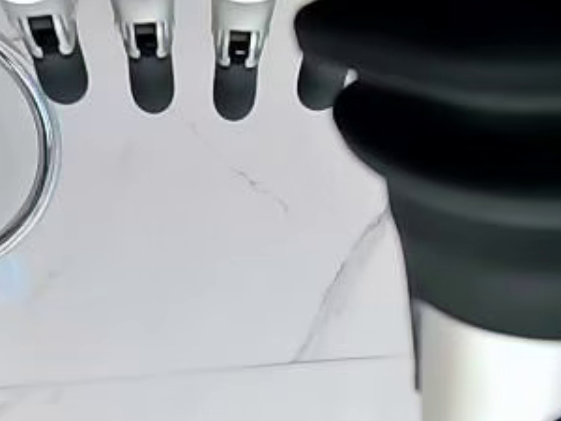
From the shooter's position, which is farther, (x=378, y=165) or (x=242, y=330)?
(x=242, y=330)

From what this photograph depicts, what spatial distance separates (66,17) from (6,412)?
570 millimetres

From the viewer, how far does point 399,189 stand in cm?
7.0

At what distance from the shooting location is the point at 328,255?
79.2cm

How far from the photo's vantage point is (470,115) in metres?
0.062

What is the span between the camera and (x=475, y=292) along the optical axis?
2.78 inches

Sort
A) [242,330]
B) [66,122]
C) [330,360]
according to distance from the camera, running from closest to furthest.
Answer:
[66,122]
[242,330]
[330,360]

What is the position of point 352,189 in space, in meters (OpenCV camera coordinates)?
(0.097, -0.028, 0.812)

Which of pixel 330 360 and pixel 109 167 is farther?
pixel 330 360

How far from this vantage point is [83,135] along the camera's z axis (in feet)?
2.027

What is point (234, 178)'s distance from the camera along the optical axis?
2.346 feet

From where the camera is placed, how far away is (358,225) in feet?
2.686

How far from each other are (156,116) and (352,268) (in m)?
0.345

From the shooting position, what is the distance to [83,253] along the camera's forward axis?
24.34 inches

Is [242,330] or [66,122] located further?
[242,330]

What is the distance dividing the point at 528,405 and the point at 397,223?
2.9cm

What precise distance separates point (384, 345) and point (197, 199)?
366 millimetres

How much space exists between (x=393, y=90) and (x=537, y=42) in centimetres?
1.7

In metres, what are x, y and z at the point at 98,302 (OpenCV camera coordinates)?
(-0.206, 0.103, 0.627)

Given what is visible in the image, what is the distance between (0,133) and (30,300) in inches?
6.93

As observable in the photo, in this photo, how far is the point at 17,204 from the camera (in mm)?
584

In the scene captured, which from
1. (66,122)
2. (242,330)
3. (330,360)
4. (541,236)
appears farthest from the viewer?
(330,360)

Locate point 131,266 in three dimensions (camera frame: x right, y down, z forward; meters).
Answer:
(-0.172, 0.064, 0.647)
